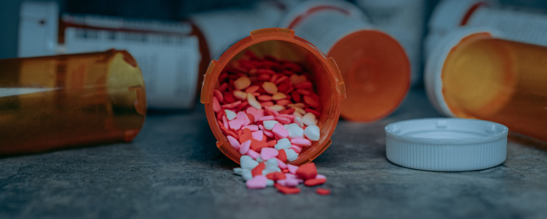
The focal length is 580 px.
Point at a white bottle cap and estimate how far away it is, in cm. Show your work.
Location: (446, 144)
Opposite edges: (386, 143), (506, 145)
Span in pixels = √((506 − 386)² + (145 − 143)²) = 120 px
Physical span ≈ 3.7 cm
Distance from the camera = focal length × physical span ÷ span in pixels = 580 × 3.7 ÷ 120 = 17.9 cm
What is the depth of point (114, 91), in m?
0.209
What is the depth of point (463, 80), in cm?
23.9
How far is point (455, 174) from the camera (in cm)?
17.2
